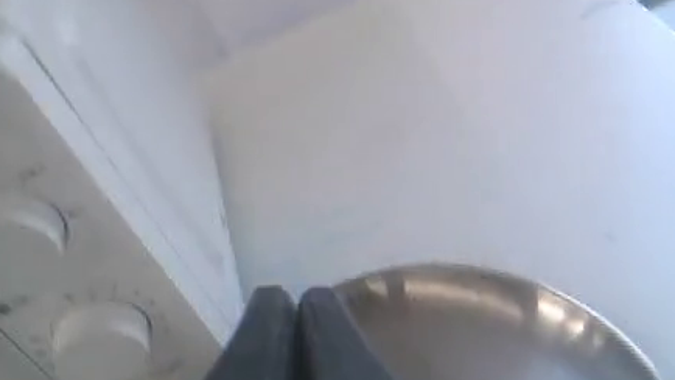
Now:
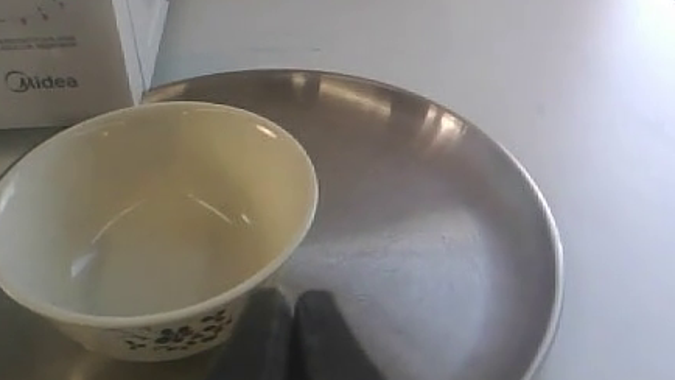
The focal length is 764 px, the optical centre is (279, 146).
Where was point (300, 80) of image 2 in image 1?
[382, 287]
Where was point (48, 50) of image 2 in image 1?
[161, 374]
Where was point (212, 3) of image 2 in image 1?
[263, 197]
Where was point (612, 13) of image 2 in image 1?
[640, 79]
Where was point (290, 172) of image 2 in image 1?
out of view
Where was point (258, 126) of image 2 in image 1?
out of view
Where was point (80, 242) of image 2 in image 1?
out of view
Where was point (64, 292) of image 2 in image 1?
out of view
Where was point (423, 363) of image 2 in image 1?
out of view
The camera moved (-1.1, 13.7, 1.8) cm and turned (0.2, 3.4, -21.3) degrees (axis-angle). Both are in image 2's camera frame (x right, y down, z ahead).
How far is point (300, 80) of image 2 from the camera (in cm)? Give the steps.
Same point in image 1: (382, 287)
Lens distortion: small
Without the rotation = (382, 287) rotated by (-0.2, -3.4, 21.3) degrees = (279, 309)
Disparity in y = 309 - 80 = 229 px
Pixels from centre = 309 - 146 = 163 px
Depth = (focal length * move down - pixels from centre * move ahead) / disparity = (764 * 13.7 - 163 * 1.8) / 229 = (10466.8 - 293.4) / 229 = 10173.4 / 229 = 44.4 cm
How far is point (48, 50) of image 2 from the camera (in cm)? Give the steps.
Same point in image 1: (161, 374)
Lens distortion: small
Without the rotation = (161, 374) rotated by (-0.2, -3.4, 21.3) degrees = (38, 312)
Disparity in y = 312 - 50 = 262 px
Pixels from centre = 312 - 146 = 166 px
Depth = (focal length * move down - pixels from centre * move ahead) / disparity = (764 * 13.7 - 166 * 1.8) / 262 = (10466.8 - 298.8) / 262 = 10168 / 262 = 38.8 cm
